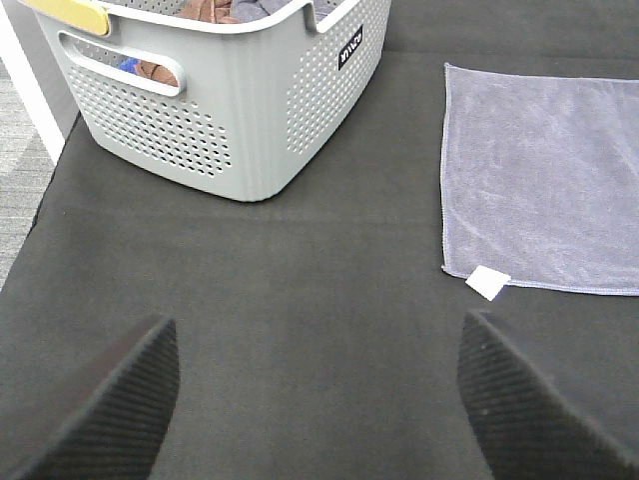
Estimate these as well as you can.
To aim the arm at the brown cloth at (x=152, y=72), jog it 13.9 cm left and 3.8 cm up.
In my own camera frame, to point at the grey perforated basket at (x=267, y=87) I have to go up.
Along the camera's viewing axis, the grey perforated basket at (x=267, y=87) is 38.5 cm out.
The side-to-side move that centers the gripper on the small white tag at (x=486, y=280) is 15.3 cm right.
I need to move sideways to line up with the grey perforated basket at (x=267, y=87), and the move is 3.5 cm left.
